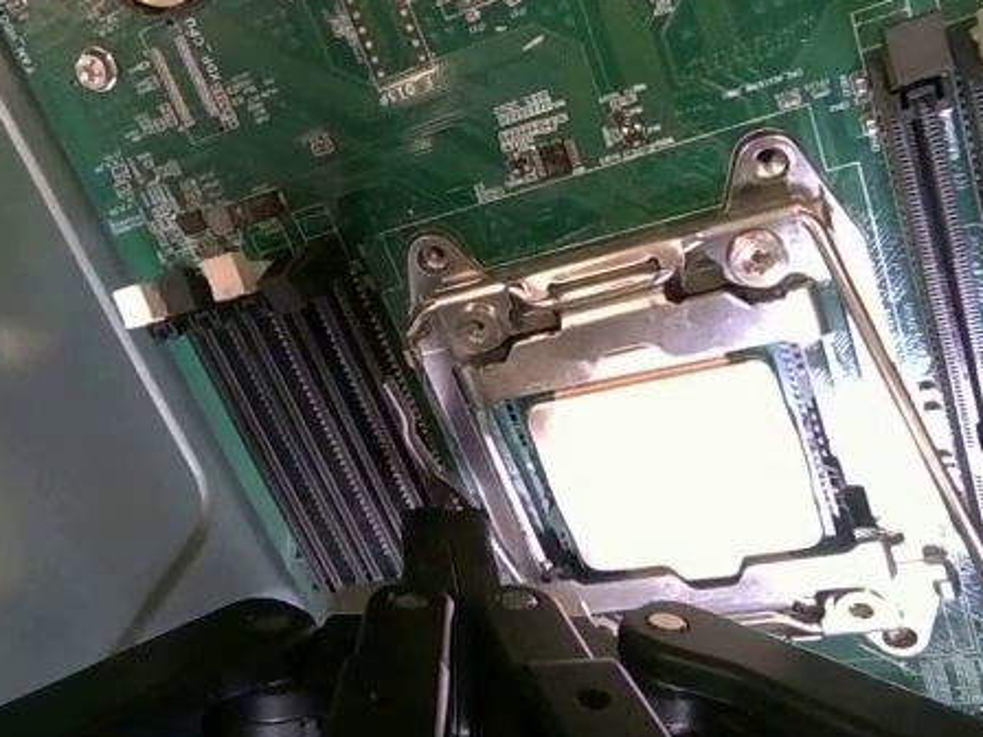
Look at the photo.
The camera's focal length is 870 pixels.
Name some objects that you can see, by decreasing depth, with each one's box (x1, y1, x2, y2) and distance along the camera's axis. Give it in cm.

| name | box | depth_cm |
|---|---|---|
| black memory slot | [158, 241, 426, 590] | 16.8 |
| silver screw | [75, 46, 118, 92] | 15.8 |
| silver screw | [882, 627, 919, 649] | 15.7 |
| silver screw | [456, 303, 500, 351] | 15.1 |
| silver screw | [726, 228, 788, 287] | 13.1 |
| silver screw | [755, 147, 790, 180] | 13.1 |
| silver screw | [500, 588, 540, 612] | 11.0 |

